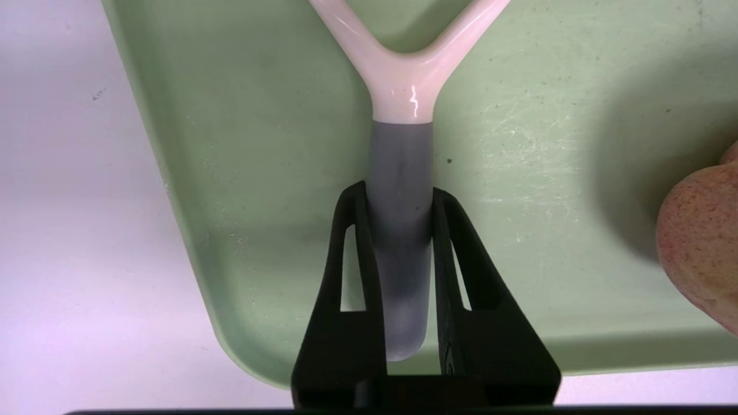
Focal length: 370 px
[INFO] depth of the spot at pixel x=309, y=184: 5in
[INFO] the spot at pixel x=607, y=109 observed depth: 5in
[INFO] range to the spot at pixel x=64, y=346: 6in
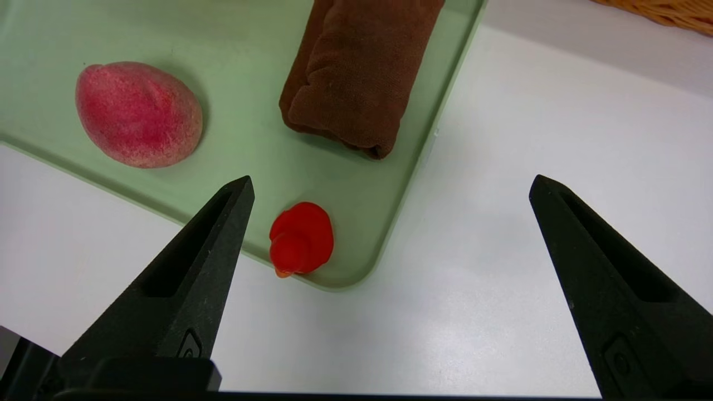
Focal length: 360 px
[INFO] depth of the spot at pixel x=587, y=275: 3in
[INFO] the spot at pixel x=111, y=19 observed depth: 12in
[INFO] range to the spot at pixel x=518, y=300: 10in
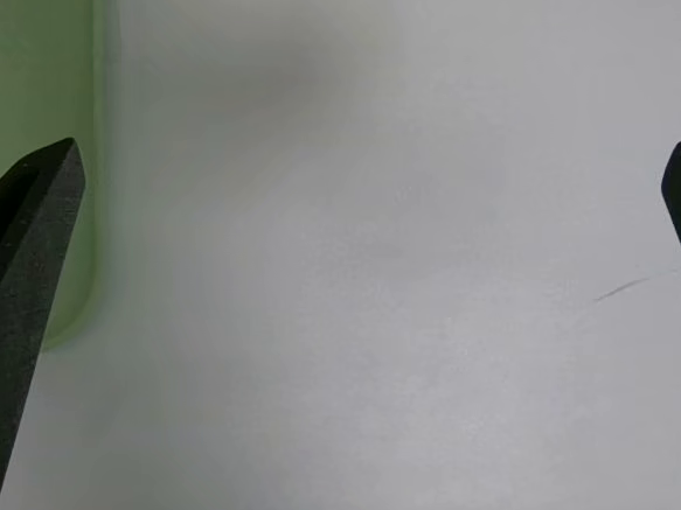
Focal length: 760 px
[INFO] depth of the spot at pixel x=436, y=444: 12in
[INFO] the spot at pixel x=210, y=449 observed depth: 12in
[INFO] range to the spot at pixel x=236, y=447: 12in
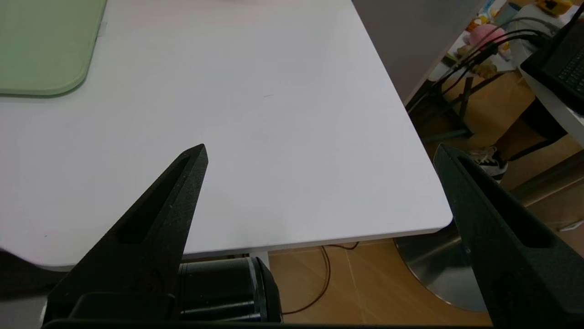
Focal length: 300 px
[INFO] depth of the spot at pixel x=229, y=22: 17in
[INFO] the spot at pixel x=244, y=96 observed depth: 14in
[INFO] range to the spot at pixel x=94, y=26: 14in
